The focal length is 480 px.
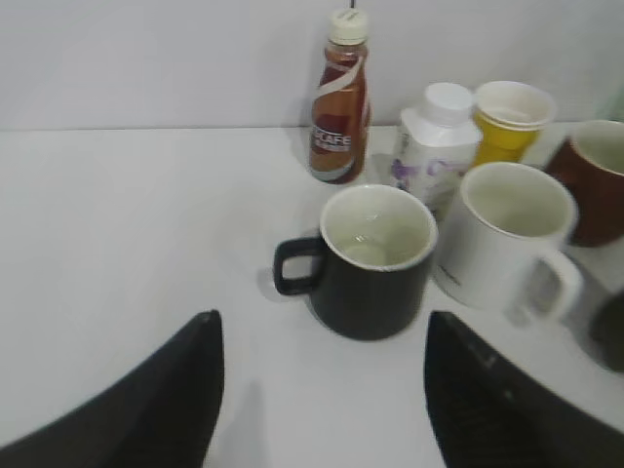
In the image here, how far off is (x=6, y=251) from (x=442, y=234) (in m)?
0.367

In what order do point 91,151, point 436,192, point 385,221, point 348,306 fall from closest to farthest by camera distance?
1. point 348,306
2. point 385,221
3. point 436,192
4. point 91,151

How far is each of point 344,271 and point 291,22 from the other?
27.4cm

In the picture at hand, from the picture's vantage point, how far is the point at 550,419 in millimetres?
73

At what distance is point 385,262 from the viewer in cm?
39.2

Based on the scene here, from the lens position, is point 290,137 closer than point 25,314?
No

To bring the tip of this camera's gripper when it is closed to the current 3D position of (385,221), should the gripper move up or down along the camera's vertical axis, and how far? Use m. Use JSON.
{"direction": "up", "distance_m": 0.029}

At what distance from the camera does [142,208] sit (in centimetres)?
45.5

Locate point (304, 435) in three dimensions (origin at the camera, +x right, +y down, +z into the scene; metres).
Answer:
(-0.005, 0.139, 0.309)

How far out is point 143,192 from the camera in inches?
18.53

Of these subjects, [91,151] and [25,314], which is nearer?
[25,314]

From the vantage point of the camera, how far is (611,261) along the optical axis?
0.418 meters

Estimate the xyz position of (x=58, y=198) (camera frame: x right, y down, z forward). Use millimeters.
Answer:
(-242, -19, 461)

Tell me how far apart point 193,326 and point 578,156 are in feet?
1.215

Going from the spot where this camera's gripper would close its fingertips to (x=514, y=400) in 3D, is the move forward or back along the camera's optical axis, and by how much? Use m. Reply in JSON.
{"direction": "back", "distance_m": 0.042}

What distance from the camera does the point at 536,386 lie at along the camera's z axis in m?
0.084

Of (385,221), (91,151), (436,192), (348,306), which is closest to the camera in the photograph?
(348,306)

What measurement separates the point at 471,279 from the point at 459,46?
10.27 inches

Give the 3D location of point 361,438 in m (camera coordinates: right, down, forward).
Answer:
(0.031, 0.141, 0.309)

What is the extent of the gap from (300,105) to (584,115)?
0.335 m

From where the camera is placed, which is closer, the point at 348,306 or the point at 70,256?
the point at 348,306

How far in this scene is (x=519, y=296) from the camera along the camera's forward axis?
36.7 centimetres

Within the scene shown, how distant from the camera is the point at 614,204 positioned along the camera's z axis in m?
0.385

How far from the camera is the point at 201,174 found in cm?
49.3

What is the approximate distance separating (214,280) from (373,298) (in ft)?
0.468

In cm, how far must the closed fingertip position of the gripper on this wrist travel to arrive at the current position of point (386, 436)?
22.4

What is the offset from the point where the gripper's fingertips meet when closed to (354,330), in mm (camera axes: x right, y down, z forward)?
(28, 50, 229)
